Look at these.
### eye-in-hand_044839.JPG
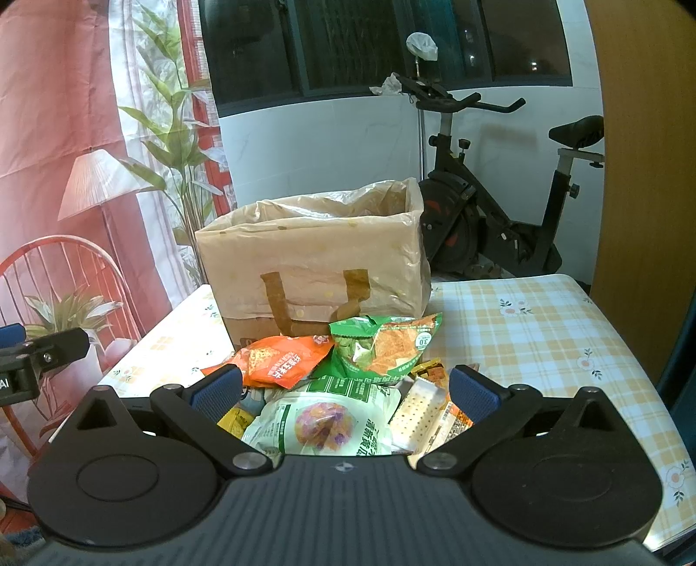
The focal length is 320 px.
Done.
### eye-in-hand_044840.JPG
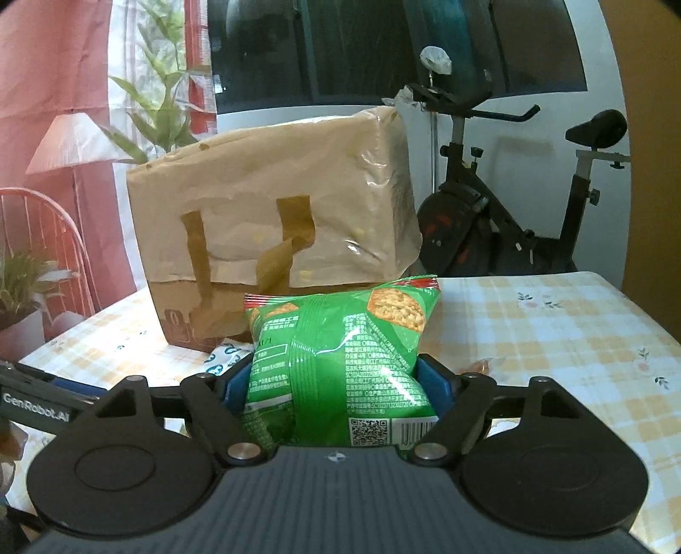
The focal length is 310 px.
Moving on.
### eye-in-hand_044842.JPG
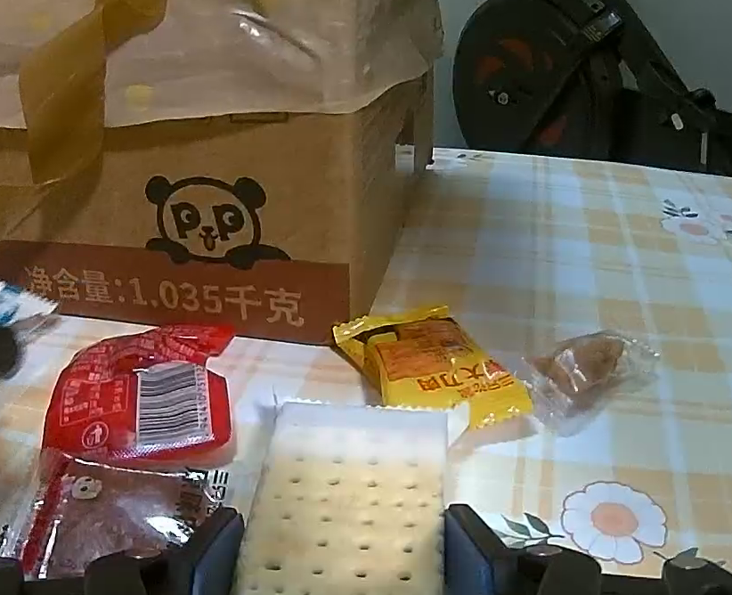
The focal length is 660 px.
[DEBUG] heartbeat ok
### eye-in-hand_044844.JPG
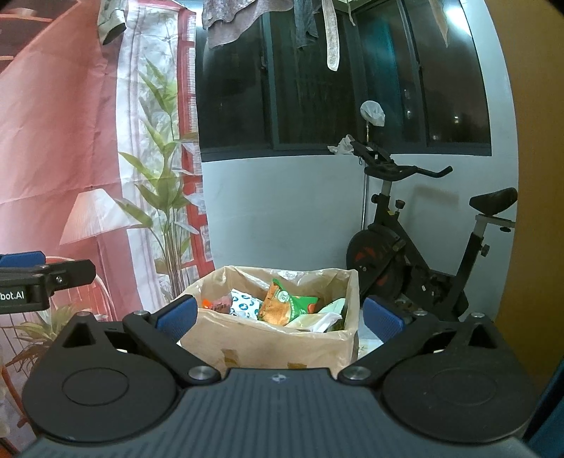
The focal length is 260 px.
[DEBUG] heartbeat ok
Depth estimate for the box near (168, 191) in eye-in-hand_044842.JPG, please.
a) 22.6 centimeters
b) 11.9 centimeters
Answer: a
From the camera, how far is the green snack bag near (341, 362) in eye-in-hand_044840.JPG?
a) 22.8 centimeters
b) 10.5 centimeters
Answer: b
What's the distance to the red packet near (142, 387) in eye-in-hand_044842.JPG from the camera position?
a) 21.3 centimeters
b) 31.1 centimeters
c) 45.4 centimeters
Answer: a
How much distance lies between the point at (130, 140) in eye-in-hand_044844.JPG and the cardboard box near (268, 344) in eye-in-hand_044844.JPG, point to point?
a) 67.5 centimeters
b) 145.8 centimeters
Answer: a
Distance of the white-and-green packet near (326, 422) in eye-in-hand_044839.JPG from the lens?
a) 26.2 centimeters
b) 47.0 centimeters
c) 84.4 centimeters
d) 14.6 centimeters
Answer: a
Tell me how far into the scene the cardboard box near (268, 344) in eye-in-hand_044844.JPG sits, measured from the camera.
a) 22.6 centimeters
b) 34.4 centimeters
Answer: b
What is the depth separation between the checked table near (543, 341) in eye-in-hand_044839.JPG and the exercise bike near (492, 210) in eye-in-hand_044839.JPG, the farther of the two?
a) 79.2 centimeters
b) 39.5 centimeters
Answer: a
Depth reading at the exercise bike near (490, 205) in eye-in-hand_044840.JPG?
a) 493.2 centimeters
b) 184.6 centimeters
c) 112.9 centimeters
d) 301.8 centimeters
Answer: c
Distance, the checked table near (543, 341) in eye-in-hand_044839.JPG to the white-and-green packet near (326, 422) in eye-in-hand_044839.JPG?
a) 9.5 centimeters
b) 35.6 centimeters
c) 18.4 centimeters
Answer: b
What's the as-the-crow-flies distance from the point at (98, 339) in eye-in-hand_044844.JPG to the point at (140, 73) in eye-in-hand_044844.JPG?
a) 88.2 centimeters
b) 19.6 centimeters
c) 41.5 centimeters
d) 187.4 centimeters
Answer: a
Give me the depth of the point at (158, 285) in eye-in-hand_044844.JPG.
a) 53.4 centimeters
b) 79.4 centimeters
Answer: b
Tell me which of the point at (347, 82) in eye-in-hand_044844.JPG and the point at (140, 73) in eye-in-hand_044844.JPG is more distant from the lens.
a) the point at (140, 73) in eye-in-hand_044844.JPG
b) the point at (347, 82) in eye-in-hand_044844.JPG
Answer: b
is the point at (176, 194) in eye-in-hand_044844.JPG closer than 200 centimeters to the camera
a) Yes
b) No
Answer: a
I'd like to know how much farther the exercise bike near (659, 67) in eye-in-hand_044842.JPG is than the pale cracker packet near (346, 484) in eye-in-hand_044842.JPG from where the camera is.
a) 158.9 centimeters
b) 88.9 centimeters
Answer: b
